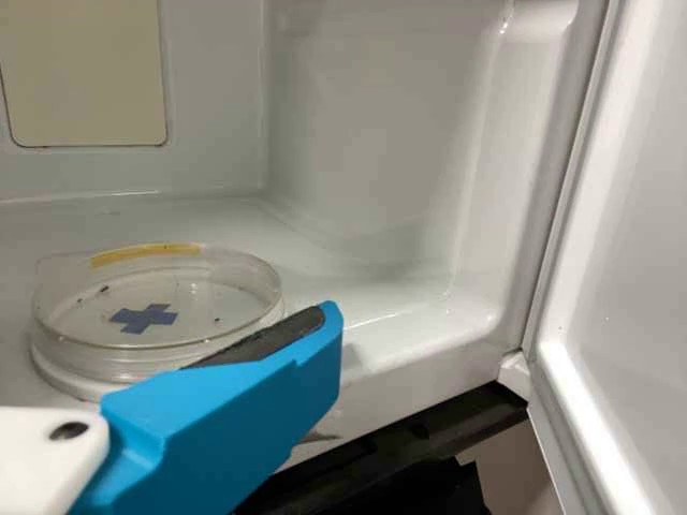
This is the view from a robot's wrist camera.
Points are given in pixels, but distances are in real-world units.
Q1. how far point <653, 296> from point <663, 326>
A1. 1.1 centimetres

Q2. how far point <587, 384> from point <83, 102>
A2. 34.3 centimetres

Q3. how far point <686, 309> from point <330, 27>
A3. 26.1 centimetres

